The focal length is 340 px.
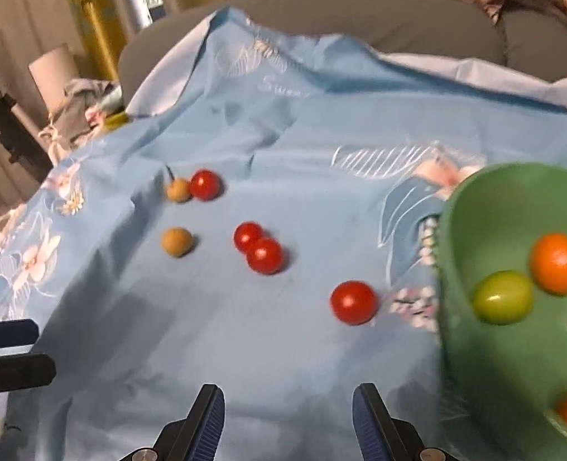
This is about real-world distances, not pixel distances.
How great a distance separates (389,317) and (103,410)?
0.194 m

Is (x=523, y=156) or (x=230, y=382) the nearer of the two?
(x=230, y=382)

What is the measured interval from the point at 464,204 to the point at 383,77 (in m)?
0.414

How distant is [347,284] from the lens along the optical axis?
0.212 meters

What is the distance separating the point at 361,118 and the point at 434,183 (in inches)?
8.38

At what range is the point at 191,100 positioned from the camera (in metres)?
0.580

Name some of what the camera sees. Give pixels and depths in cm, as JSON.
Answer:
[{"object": "lone red tomato", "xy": [353, 302], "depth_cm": 20.5}, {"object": "green bowl", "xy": [461, 345], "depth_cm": 13.4}]

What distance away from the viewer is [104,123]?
719mm

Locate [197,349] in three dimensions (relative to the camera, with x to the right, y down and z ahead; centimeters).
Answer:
(-5.9, 7.9, 22.0)

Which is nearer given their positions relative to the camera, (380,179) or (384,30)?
(380,179)

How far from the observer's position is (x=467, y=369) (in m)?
0.132

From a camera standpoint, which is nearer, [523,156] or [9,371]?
[9,371]

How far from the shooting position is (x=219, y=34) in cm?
56.0

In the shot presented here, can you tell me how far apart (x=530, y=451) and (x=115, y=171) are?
0.538 m

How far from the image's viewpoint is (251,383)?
192 millimetres

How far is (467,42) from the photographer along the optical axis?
1.496 feet

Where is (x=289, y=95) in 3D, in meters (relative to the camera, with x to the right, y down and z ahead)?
(0.010, -0.231, 0.556)

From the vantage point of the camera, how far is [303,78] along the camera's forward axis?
1.838 feet
